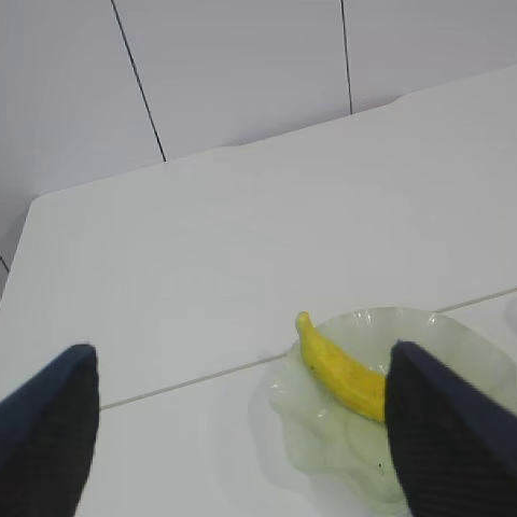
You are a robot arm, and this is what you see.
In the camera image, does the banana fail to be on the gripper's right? no
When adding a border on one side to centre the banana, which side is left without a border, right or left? left
